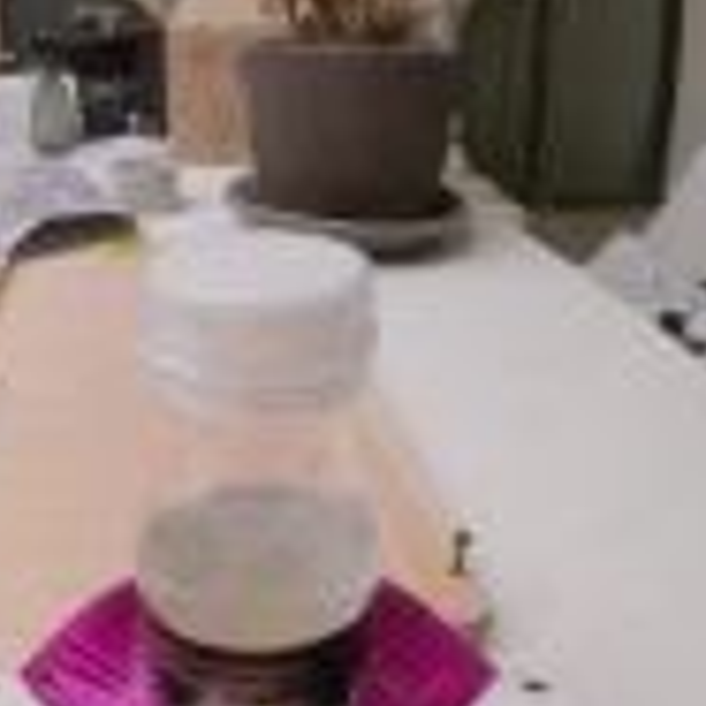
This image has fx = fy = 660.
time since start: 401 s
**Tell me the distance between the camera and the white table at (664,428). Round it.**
It's roughly 0.41 m from the lens.

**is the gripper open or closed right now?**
Closed around a container, by the look of it

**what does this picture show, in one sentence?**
A close view of a white-lidded clear container between two magenta pieces, over a white table with a wooden board and a potted plant behind.

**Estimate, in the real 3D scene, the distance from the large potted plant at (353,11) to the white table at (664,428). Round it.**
~0.47 m

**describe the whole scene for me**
A clear container with a white lid and some cloudy contents is in the foreground, with magenta pieces on either side of its dark lower part. Behind it are a light wooden board and a white table. Further back are a dark plant pot on a saucer, a cardboard box, a small pale cup and some papers.

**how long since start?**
401 s

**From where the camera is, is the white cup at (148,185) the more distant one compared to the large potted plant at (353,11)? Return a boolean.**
true

